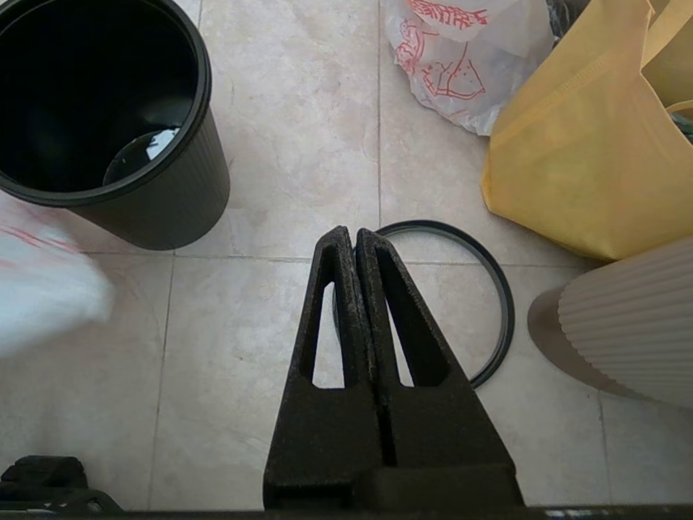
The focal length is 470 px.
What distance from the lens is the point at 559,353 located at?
0.638 m

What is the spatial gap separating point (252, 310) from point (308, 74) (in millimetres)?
391

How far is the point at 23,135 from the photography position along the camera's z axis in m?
0.518

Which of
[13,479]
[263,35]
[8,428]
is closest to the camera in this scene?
[13,479]

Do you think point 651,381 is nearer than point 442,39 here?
Yes

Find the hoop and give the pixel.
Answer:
(499, 289)

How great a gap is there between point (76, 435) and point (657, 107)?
0.766 meters

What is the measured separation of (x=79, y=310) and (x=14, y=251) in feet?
0.453

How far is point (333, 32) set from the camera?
76.6 centimetres

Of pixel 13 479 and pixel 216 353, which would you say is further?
pixel 216 353

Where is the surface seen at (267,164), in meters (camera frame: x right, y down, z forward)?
(-0.124, -0.148, 0.712)

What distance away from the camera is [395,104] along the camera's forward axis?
29.34 inches

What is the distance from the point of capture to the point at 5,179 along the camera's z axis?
1.386ft

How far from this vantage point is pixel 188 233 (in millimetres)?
633

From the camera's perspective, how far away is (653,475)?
0.648m

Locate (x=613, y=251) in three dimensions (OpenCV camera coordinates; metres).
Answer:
(0.322, -0.010, 0.578)

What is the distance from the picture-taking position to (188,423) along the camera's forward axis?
621 mm

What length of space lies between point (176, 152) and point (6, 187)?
0.534 ft
